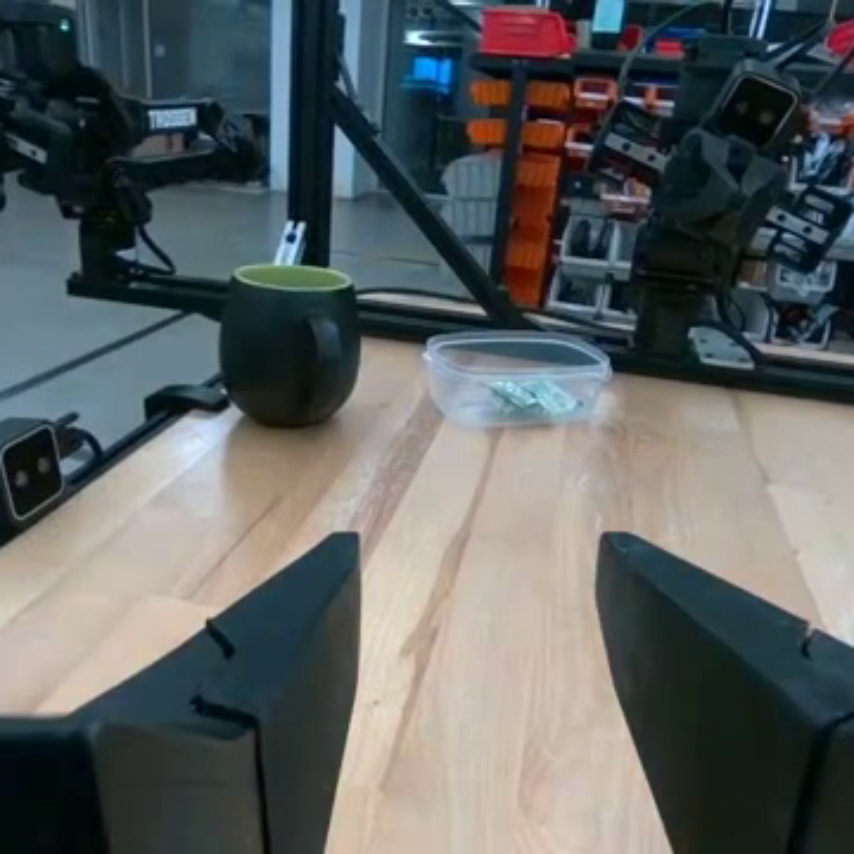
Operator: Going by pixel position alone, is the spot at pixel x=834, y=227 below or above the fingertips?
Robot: above
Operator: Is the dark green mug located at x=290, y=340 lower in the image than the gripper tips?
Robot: no
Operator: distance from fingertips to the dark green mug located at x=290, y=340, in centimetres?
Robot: 42.5cm
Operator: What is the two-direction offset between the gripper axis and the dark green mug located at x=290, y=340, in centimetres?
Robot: left 8.3cm, down 6.9cm
